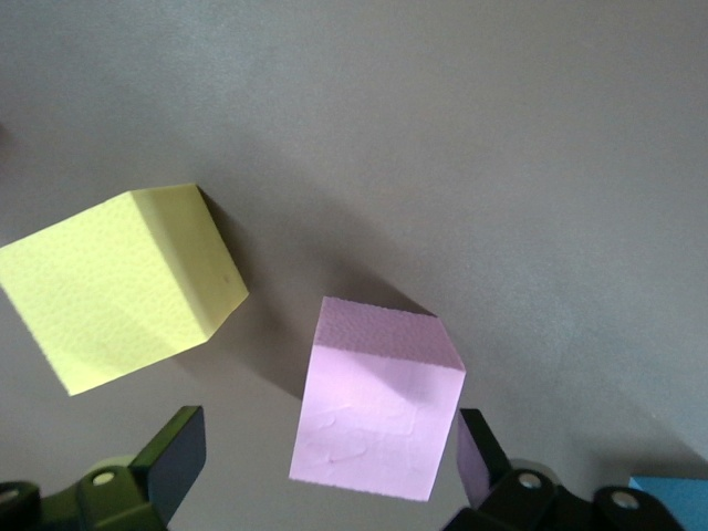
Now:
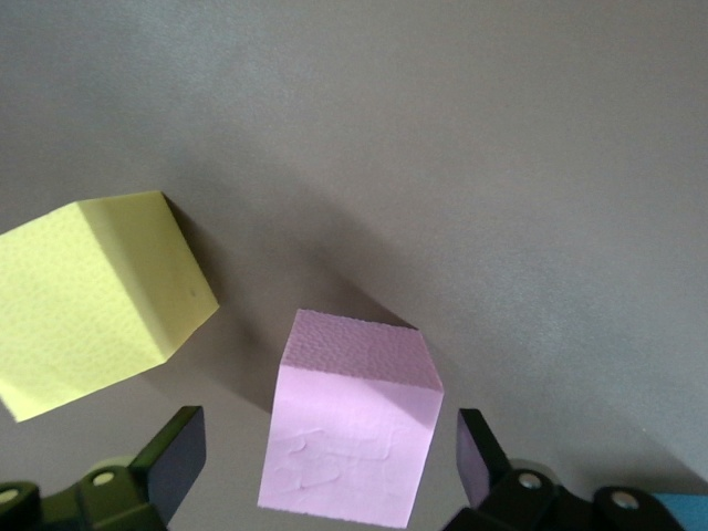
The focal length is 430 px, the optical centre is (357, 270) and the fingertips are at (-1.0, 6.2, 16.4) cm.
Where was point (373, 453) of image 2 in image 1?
[398, 429]
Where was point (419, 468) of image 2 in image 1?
[441, 444]
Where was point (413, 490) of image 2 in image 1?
[435, 465]
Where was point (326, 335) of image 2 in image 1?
[352, 320]
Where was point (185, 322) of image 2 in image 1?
[221, 306]
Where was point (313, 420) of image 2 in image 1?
[342, 397]
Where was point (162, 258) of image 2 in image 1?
[199, 246]
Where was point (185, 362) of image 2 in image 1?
[216, 345]
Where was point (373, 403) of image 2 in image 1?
[399, 381]
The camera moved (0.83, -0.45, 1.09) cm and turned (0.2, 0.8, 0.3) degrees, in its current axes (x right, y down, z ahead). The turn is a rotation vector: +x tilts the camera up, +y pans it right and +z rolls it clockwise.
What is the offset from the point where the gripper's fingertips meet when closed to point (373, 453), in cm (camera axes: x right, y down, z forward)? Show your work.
In image 1: (398, 429)
Lens distortion: small
With the camera's turn undone = (398, 429) rotated by (-0.2, -0.8, -0.3) degrees = (393, 430)
Parallax in y = 430 - 453 = -23 px
Pixels from centre = 430 - 270 = 160 px
Depth = (focal length * move down - pixels from centre * move ahead) / parallax = (430 * (-0.45) - 160 * 1.09) / (-23) = (-193.5 - 174.4) / (-23) = -367.9 / (-23) = 16.0 cm
Right of the camera = (x - centre x) * depth / focal length = (373 - 357) * 16.0 / 430 = 0.6 cm
Down from the camera = (y - centre y) * depth / focal length = (453 - 270) * 16.0 / 430 = 6.8 cm
From the fingertips = (right, down, depth) - fingertips = (0.6, 6.8, 16.0) - (-1.0, 6.2, 16.4) = (1.6, 0.6, -0.4) cm
If I closed now, would that point be between the fingertips? yes
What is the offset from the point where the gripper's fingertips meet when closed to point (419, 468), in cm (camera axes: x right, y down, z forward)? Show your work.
In image 1: (441, 444)
Lens distortion: small
With the camera's turn undone = (441, 444) rotated by (-0.2, -0.8, -0.3) degrees = (436, 445)
Parallax in y = 445 - 468 = -23 px
Pixels from centre = 445 - 270 = 175 px
Depth = (focal length * move down - pixels from centre * move ahead) / parallax = (430 * (-0.45) - 175 * 1.09) / (-23) = (-193.5 - 190.75) / (-23) = -384.25 / (-23) = 16.7 cm
Right of the camera = (x - centre x) * depth / focal length = (419 - 357) * 16.7 / 430 = 2.4 cm
Down from the camera = (y - centre y) * depth / focal length = (468 - 270) * 16.7 / 430 = 7.7 cm
From the fingertips = (right, down, depth) - fingertips = (2.4, 7.7, 16.7) - (-1.0, 6.2, 16.4) = (3.4, 1.5, 0.3) cm
If I closed now, would that point be between the fingertips? maybe
